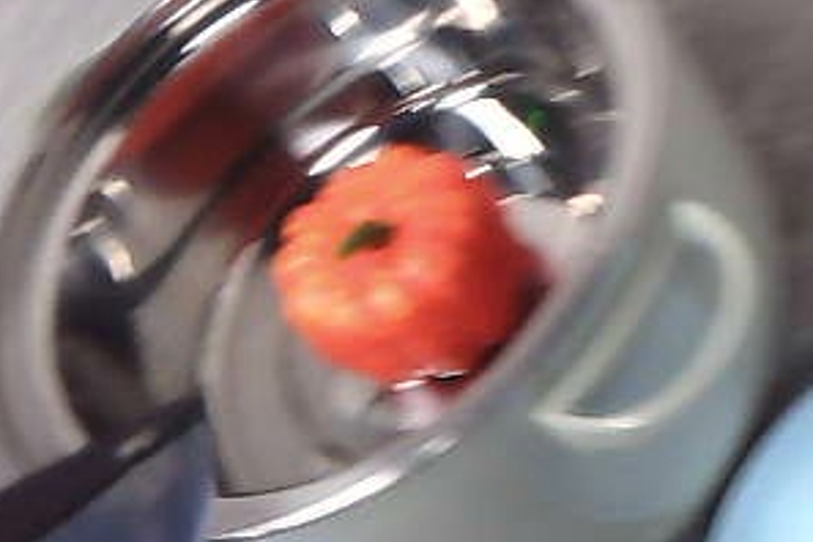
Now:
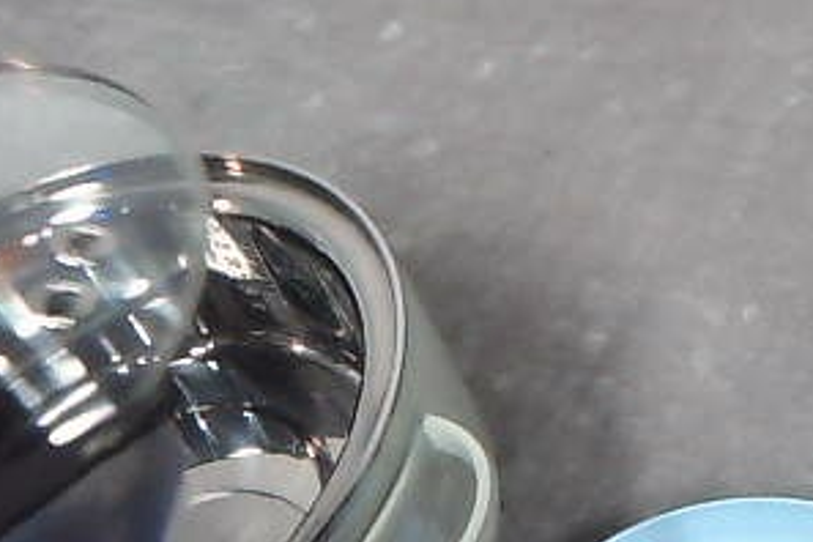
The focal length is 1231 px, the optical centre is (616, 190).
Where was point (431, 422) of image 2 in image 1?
[681, 213]
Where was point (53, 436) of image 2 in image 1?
[328, 184]
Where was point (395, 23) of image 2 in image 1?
out of view
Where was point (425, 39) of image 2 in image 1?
out of view
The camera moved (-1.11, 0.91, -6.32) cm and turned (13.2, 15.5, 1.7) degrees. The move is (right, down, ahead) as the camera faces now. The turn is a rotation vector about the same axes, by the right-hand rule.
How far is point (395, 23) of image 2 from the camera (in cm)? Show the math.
Match in image 1: out of view, so can't triangulate
Estimated depth ≈ 74.7 cm
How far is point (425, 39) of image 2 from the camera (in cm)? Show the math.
Match in image 1: out of view, so can't triangulate
Estimated depth ≈ 72.9 cm
